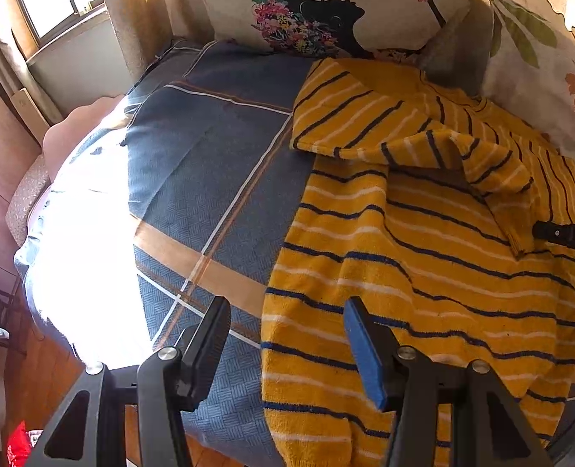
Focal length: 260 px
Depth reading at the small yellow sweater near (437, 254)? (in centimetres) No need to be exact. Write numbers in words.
twenty centimetres

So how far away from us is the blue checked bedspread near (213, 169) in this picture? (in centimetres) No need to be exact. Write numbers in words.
twenty-six centimetres

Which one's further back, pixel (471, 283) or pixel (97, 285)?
pixel (97, 285)

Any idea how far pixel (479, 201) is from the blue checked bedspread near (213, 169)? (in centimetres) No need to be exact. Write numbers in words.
twenty-eight centimetres

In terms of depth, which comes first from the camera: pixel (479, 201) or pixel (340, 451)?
pixel (340, 451)

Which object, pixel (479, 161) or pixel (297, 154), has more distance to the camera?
pixel (297, 154)

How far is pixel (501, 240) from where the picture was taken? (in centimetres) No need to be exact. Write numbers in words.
twenty centimetres

